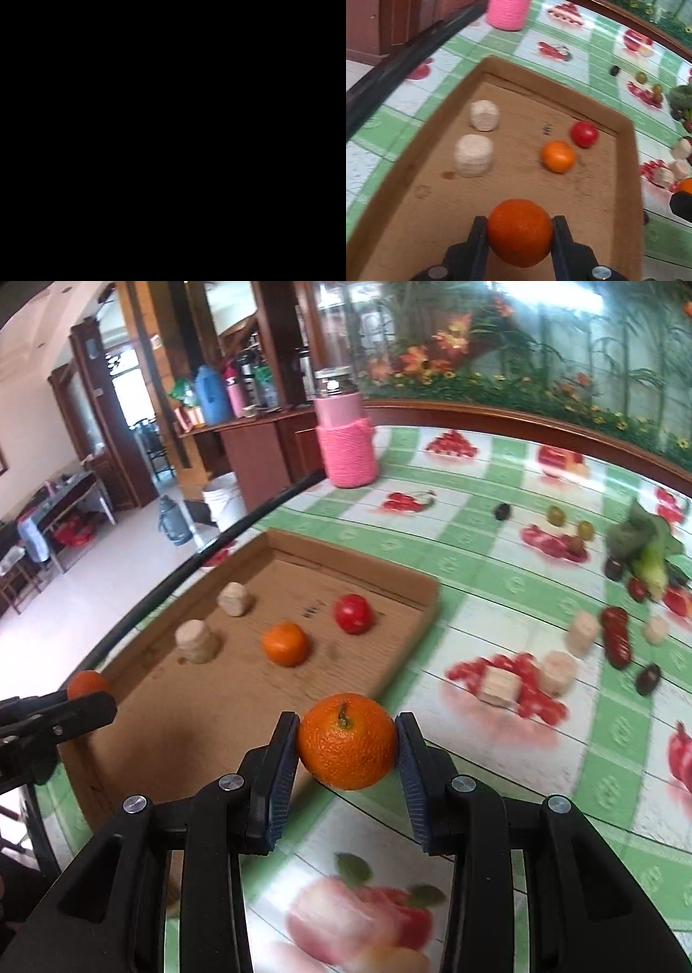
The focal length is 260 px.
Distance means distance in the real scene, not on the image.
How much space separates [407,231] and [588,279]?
0.15 m

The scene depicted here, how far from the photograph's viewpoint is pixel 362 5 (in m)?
1.09

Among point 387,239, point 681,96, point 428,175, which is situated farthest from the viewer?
point 681,96

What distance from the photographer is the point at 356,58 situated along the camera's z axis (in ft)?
4.41

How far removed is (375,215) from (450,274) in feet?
0.38

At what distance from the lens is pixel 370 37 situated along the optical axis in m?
1.23

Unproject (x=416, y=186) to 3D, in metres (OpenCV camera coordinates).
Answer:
(-0.087, 0.038, 0.203)

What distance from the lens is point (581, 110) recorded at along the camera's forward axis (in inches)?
12.48

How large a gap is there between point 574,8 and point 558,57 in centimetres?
21.3

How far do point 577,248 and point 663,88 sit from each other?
21.96 inches

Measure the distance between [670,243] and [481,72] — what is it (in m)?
0.30

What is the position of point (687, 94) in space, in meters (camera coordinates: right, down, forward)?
(0.355, -0.103, 0.452)

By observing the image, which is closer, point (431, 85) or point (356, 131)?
point (356, 131)

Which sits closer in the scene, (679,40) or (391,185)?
(391,185)

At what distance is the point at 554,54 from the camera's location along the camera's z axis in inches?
17.40

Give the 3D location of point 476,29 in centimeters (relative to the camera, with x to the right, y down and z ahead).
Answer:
(-7.7, -20.3, 42.9)

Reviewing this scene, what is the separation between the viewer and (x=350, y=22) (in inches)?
46.07

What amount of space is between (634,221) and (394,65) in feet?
1.06

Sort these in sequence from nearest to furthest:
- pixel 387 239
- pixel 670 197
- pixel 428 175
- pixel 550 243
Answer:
pixel 550 243, pixel 387 239, pixel 428 175, pixel 670 197

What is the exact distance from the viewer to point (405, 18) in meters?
1.26

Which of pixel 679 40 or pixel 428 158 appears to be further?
pixel 679 40

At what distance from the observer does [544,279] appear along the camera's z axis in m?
0.18

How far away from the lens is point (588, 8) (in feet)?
3.66
